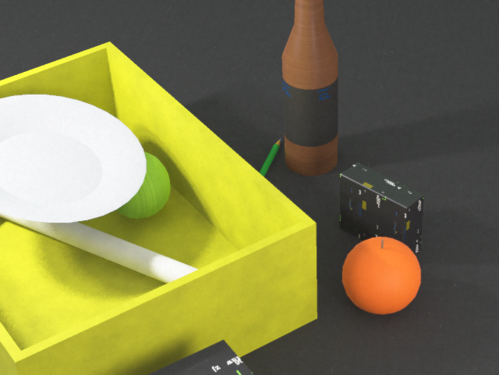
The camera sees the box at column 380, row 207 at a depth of 4.0 ft.
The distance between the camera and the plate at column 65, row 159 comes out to 4.2 ft.
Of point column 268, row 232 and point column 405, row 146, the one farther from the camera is point column 405, row 146.
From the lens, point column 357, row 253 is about 3.8 ft away.
